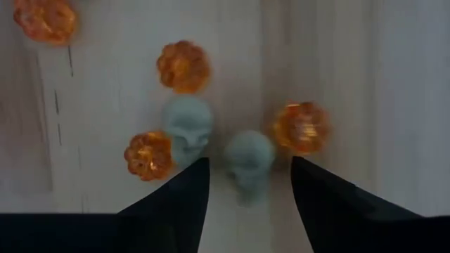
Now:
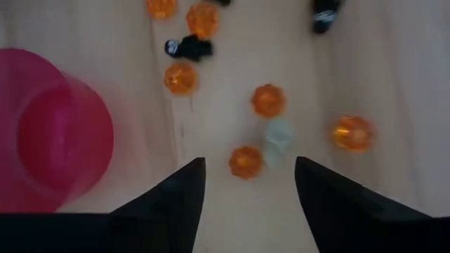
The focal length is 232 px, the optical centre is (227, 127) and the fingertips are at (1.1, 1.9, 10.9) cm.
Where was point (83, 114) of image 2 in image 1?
out of view
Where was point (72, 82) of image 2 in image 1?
out of view
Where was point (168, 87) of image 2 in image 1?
[23, 29]
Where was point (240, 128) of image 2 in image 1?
[142, 106]
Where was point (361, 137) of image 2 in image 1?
[311, 136]
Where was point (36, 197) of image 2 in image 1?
out of view
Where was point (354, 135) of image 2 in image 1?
[302, 133]
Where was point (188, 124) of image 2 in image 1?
[65, 93]
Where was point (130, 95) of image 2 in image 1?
out of view
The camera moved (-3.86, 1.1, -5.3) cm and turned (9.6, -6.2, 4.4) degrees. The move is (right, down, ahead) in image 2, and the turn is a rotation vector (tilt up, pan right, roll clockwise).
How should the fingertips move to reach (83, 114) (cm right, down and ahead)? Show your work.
Match in image 1: out of view, so can't triangulate
Depth by eye ~ 18.5 cm
Right of the camera = (x - centre x) * depth / focal length = (83 - 227) * 18.5 / 232 = -11.5 cm
Down from the camera = (y - centre y) * depth / focal length = (114 - 127) * 18.5 / 232 = -1.0 cm
Offset = (right, down, depth) - fingertips = (-11.5, -1.0, 18.5) - (1.1, 1.9, 10.9) = (-12.6, -2.9, 7.6) cm
Between the fingers? no
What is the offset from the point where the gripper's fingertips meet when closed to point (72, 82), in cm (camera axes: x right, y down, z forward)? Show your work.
Match in image 1: out of view, so can't triangulate
Depth by eye ~ 19.0 cm
Right of the camera ~ -12.8 cm
Down from the camera ~ -3.8 cm
Offset = (right, down, depth) - fingertips = (-12.8, -3.8, 19.0) - (1.1, 1.9, 10.9) = (-13.9, -5.7, 8.1) cm
Between the fingers? no
